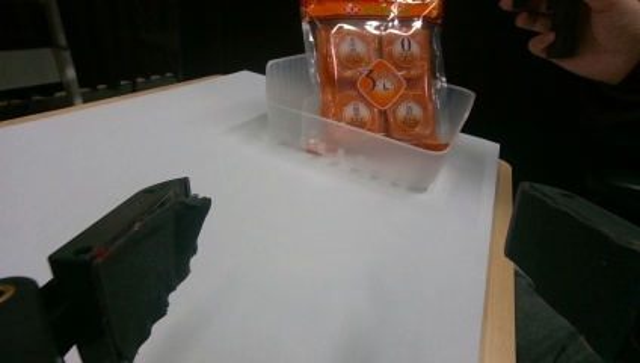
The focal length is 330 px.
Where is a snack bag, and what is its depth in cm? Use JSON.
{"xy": [375, 53], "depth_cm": 38.5}
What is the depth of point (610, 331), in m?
0.066
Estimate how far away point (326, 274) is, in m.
0.247
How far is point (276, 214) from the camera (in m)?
0.300
